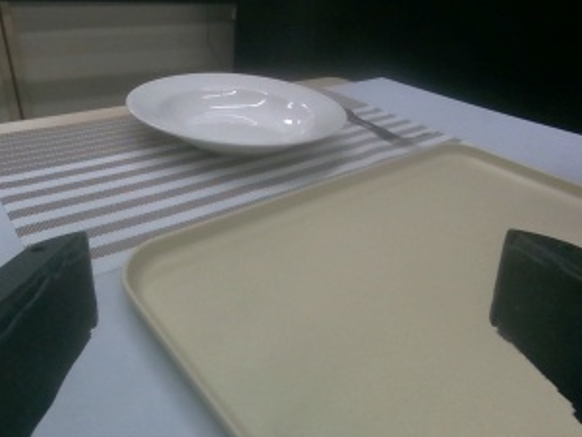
**Quick one: depth of pixel [484, 277]?
1) 27.5 centimeters
2) 42.3 centimeters**
1) 27.5 centimeters

**Distance from pixel [331, 258] to pixel [176, 403]?
1) 6.3 centimeters
2) 13.3 centimeters**
2) 13.3 centimeters

**Which is at a greater distance from the camera, pixel [244, 403] or pixel [331, 258]?
1) pixel [331, 258]
2) pixel [244, 403]**
1) pixel [331, 258]

**How far from pixel [352, 252] is pixel [484, 277]?
1) 8.2 centimeters
2) 14.0 centimeters**
1) 8.2 centimeters

**Tell which is farther away: pixel [463, 339] or pixel [176, 403].
1) pixel [463, 339]
2) pixel [176, 403]**
1) pixel [463, 339]

**Depth to pixel [352, 252], please.
1) 50.8 centimeters
2) 27.8 centimeters
3) 93.0 centimeters**
2) 27.8 centimeters

